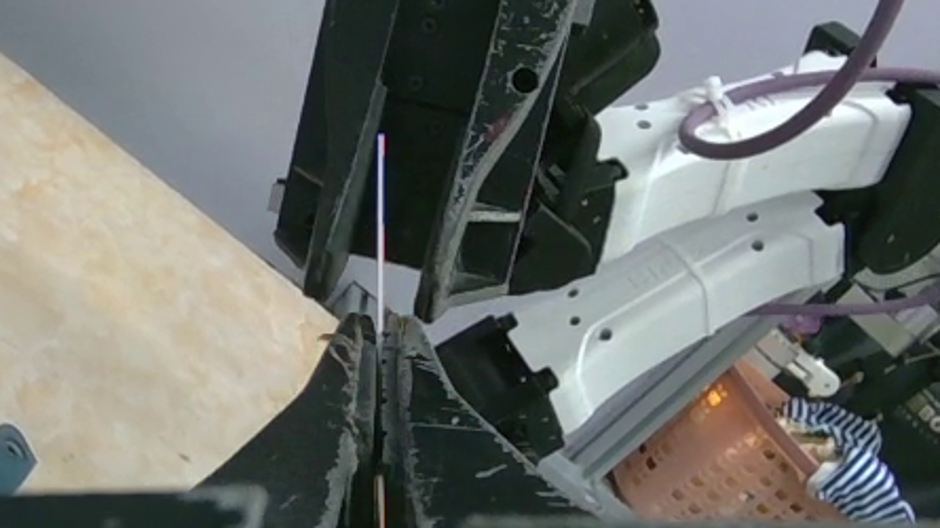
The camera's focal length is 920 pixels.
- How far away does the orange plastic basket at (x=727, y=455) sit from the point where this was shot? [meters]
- Somewhere near 0.875 metres.
